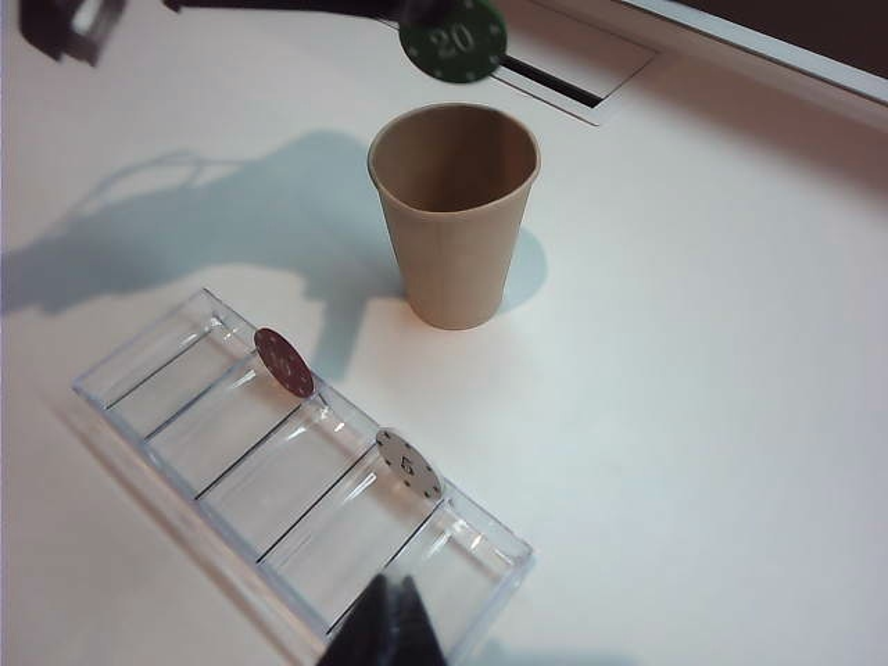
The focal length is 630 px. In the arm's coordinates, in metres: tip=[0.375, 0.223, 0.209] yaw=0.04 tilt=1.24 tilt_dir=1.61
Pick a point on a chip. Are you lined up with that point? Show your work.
Chip: at (454, 36)
Spot straight below the gripper: below the image
Error right in the image ≈ 0.005 m
Error up in the image ≈ 0.187 m
Image right, in the arm's axes = (cos(yaw), sin(yaw)) = (cos(0.04), sin(0.04)) = (0.999, 0.040)
Image up, in the arm's axes = (-sin(yaw), cos(yaw)) = (-0.040, 0.999)
Move = error right × image right + error up × image up = 0.005 × (0.999, 0.040) + 0.187 × (-0.040, 0.999) = (-0.002, 0.187) m
Goal = tip + move = (0.375, 0.223) + (-0.002, 0.187) = (0.373, 0.410) m
Distance to move = √((-0.002)² + 0.187²) = 0.187 m
Lined up (within 0.02 m)? 0.187 ≥ 0.02, so no
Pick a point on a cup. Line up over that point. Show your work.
Cup: at (457, 221)
Spot straight below the gripper: below the image
Error right in the image ≈ 0.009 m
Error up in the image ≈ 0.167 m
Image right, in the arm's axes = (cos(yaw), sin(yaw)) = (cos(0.04), sin(0.04)) = (0.999, 0.040)
Image up, in the arm's axes = (-sin(yaw), cos(yaw)) = (-0.040, 0.999)
Move = error right × image right + error up × image up = 0.009 × (0.999, 0.040) + 0.167 × (-0.040, 0.999) = (0.002, 0.167) m
Goal = tip + move = (0.375, 0.223) + (0.002, 0.167) = (0.377, 0.390) m
Distance to move = √(0.002² + 0.167²) = 0.167 m
Lined up to begin with (within 0.02 m)? 0.167 ≥ 0.02, so no
